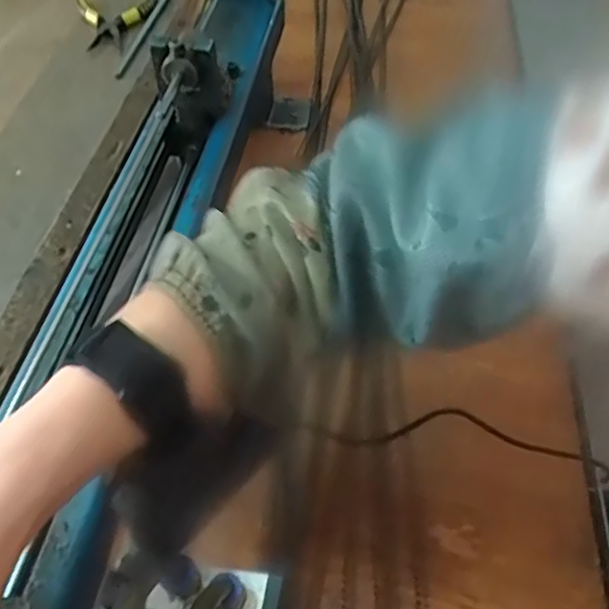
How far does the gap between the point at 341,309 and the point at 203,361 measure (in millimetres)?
65

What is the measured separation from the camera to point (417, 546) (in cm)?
40.6

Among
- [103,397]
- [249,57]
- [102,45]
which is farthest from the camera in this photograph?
[102,45]

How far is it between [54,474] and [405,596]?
250 millimetres

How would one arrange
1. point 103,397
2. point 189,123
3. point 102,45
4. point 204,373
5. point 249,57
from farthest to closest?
point 102,45, point 249,57, point 189,123, point 204,373, point 103,397

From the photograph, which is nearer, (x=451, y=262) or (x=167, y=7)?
(x=451, y=262)

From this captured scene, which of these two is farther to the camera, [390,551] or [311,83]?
[311,83]

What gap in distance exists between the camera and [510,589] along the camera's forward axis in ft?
1.289

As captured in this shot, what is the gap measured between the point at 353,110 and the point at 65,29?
38.8 centimetres

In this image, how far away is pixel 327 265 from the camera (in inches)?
10.68

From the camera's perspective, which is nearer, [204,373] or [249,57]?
[204,373]

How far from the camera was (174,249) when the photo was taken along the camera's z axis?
0.914ft

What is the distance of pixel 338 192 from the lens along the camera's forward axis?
272mm

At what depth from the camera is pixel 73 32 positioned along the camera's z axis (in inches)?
32.39

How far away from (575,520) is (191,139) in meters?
0.442

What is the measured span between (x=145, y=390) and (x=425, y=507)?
245 millimetres

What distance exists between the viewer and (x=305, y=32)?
867 millimetres

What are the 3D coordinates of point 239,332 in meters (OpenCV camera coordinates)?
(-0.027, 0.011, 0.260)

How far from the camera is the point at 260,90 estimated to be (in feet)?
2.310

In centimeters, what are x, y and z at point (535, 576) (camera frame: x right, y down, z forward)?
(14.6, 17.2, 39.9)

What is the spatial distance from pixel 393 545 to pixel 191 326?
0.232m

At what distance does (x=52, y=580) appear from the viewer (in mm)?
317

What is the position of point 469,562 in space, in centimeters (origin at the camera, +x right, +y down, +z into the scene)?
(10.5, 16.4, 40.3)
